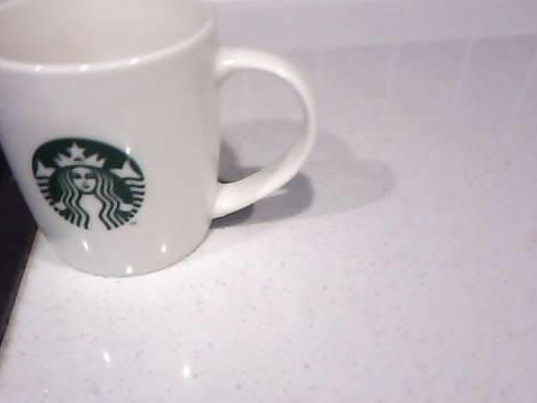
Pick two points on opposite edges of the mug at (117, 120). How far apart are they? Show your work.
Actual span ≈ 10.2 cm
Endpoints: (12, 168), (268, 52)
Span in the image = √((268 - 12)² + (168 - 52)²) = 281 px
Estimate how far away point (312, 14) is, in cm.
43.6
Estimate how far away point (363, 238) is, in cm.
22.3
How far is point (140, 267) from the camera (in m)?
0.208
